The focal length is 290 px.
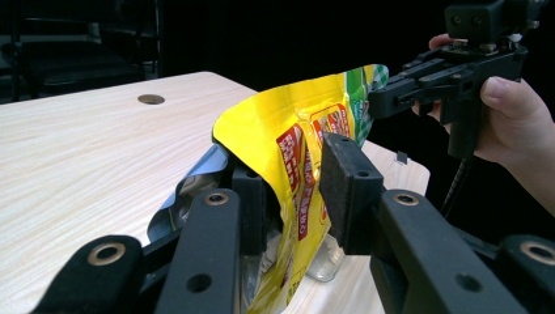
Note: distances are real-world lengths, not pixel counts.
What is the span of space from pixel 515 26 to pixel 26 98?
4.760 ft

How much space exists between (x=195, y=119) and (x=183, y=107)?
50 millimetres

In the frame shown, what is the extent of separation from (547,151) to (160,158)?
0.447m

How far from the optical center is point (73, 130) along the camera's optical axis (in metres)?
0.414

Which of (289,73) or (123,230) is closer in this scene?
(123,230)

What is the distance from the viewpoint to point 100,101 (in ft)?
1.649

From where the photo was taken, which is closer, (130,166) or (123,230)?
(123,230)

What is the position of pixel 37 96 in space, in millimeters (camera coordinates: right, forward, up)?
(-887, 1042, 227)

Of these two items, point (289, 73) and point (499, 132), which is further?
point (289, 73)

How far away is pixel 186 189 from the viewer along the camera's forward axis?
0.291 feet

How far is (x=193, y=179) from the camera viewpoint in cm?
8.8

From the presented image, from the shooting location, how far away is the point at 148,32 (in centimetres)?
188.1

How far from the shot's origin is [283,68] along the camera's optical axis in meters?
1.342

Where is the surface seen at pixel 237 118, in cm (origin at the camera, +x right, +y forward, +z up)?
(-1.3, 9.2, 1.3)

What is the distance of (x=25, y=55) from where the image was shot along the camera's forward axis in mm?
1096

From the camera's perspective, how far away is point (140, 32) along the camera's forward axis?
49.86 inches

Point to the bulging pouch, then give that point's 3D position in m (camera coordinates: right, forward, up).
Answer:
(295, 131), at (0.007, 0.114, 0.010)

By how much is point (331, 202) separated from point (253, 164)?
28 mm
